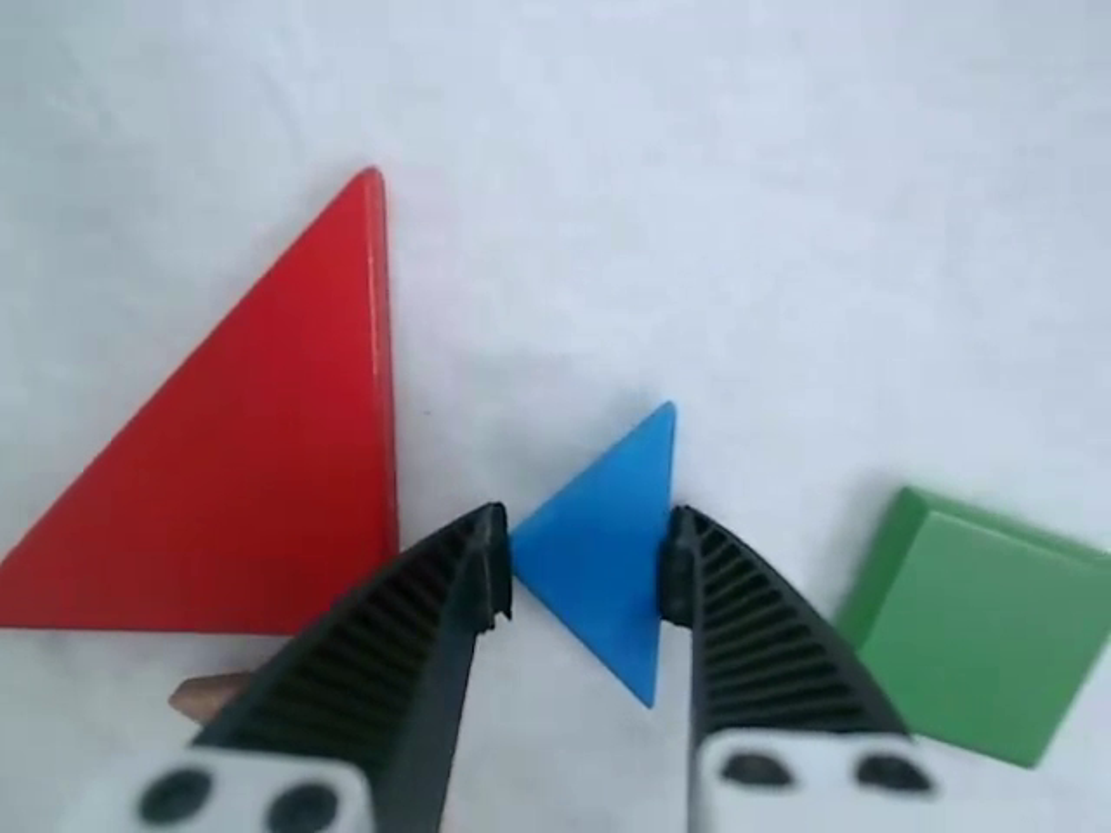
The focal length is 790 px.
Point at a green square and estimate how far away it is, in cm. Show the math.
Location: (972, 623)
Endpoints: (934, 739), (1010, 519)
Apparent size = sqrt((1010 - 934)^2 + (739 - 519)^2) = 233 px
Real size: about 3.7 cm
Depth = focal length * real size / apparent size = 790 * 3.7 / 233 = 12.5 cm
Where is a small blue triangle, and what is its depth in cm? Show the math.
Location: (608, 519)
Endpoints: (512, 543), (657, 555)
Apparent size = sqrt((657 - 512)^2 + (555 - 543)^2) = 145 px
Real size: about 2.1 cm
Depth = focal length * real size / apparent size = 790 * 2.1 / 145 = 11.4 cm
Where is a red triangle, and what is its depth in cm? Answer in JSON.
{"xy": [243, 488], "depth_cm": 12.0}
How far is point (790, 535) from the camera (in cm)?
12.6
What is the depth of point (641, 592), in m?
0.117
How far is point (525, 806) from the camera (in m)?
0.145
